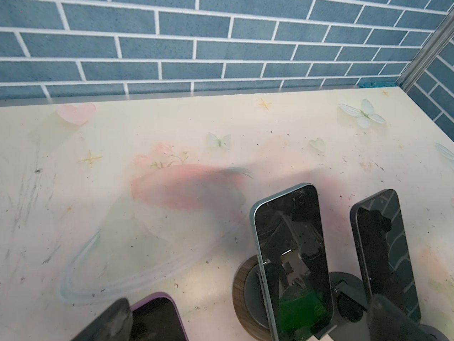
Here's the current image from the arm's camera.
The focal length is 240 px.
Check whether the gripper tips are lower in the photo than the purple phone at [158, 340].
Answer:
no
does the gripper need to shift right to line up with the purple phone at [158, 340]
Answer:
no
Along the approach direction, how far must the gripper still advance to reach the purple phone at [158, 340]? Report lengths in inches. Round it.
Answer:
1 in
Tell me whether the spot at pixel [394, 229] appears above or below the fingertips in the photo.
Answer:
above
